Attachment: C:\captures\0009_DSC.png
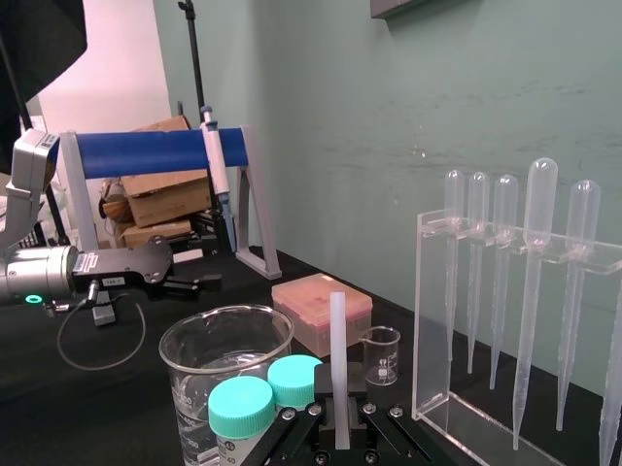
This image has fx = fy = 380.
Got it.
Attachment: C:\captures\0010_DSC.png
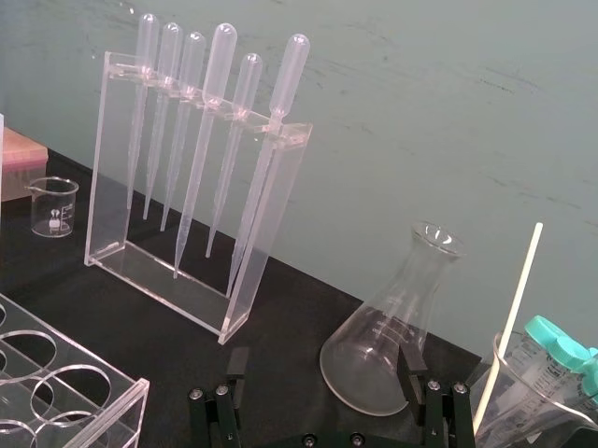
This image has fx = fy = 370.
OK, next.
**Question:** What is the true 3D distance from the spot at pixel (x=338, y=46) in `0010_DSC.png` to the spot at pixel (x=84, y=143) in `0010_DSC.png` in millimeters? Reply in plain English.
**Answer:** The estimated distance from the spot at pixel (x=84, y=143) in `0010_DSC.png` to the spot at pixel (x=338, y=46) in `0010_DSC.png` is 621mm.

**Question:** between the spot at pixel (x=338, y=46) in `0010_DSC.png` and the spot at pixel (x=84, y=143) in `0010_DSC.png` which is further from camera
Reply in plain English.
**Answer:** Of the spot at pixel (x=338, y=46) in `0010_DSC.png` and the spot at pixel (x=84, y=143) in `0010_DSC.png`, the more remote from the camera is the spot at pixel (x=84, y=143) in `0010_DSC.png`.

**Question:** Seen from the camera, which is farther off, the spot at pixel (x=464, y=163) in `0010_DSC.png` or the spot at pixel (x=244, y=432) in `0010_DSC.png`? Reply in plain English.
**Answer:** Ranking the spot at pixel (x=464, y=163) in `0010_DSC.png` and the spot at pixel (x=244, y=432) in `0010_DSC.png` by depth, the farther comes out as the spot at pixel (x=464, y=163) in `0010_DSC.png`.

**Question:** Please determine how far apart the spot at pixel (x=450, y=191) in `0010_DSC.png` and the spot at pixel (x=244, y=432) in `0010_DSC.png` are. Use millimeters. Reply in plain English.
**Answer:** The direct distance between the spot at pixel (x=450, y=191) in `0010_DSC.png` and the spot at pixel (x=244, y=432) in `0010_DSC.png` works out to 497mm.

